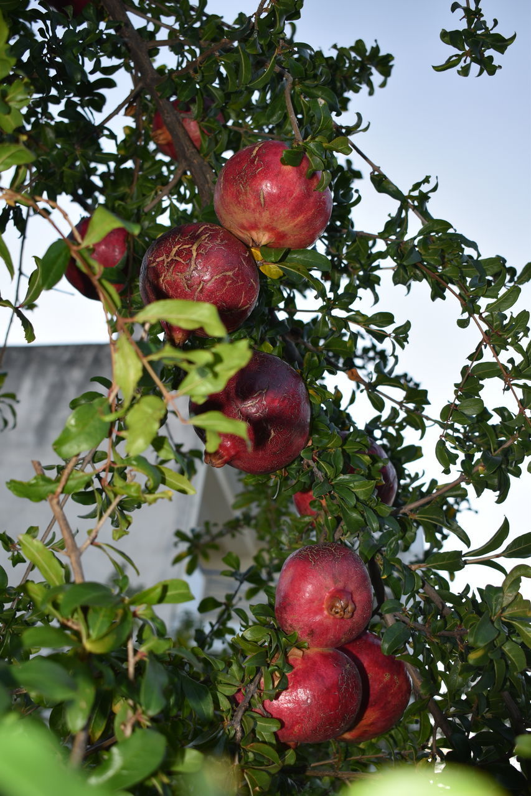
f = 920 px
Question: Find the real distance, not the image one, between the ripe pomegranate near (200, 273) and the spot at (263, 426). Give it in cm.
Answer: Around 14 centimeters, point to point.

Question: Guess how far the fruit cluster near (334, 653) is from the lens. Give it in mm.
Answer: Roughly 825 millimeters from the viewpoint.

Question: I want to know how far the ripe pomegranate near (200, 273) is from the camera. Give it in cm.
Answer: Looks like 76 centimeters.

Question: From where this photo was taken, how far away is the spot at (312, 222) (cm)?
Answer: Somewhere near 79 centimeters.

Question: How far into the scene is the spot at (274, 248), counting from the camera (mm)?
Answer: Looks like 800 millimeters.

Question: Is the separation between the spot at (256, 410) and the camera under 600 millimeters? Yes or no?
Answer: no

